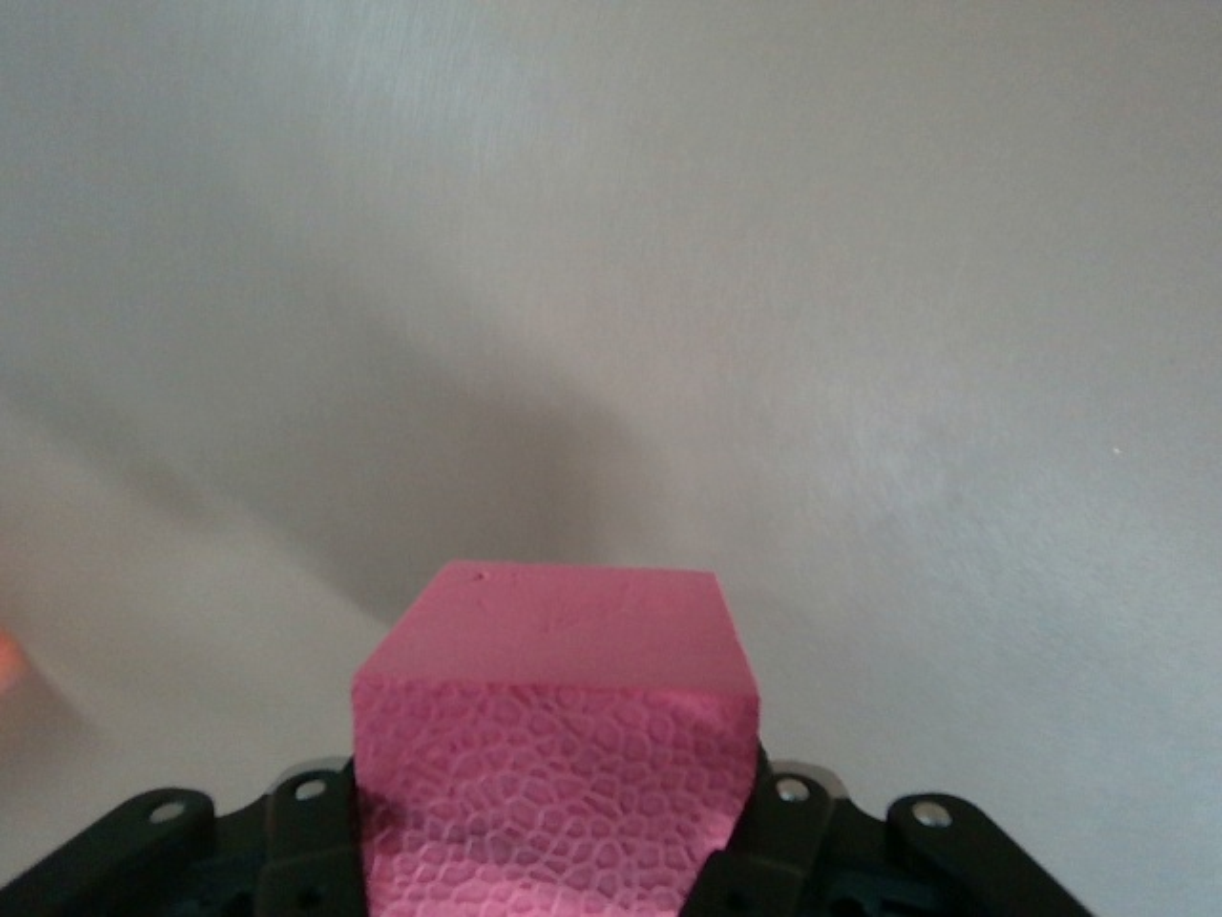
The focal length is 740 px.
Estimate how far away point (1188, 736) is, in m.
0.229
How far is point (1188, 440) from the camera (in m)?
0.208
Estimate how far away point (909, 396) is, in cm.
20.8
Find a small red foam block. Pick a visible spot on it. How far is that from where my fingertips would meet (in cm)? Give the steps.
Where the fingertips would meet: at (570, 746), depth ≈ 16.4 cm
Small red foam block: at (558, 717), depth ≈ 10.8 cm
Ahead = object depth - fingertip depth = 10.8 - 16.4 = -5.6 cm
Right of the fingertips ≈ 0.2 cm
Down from the fingertips ≈ -2.6 cm
Distance = √(ahead² + right² + down²) = √((-5.6)² + 0.2² + (-2.6)²) = 6.2 cm
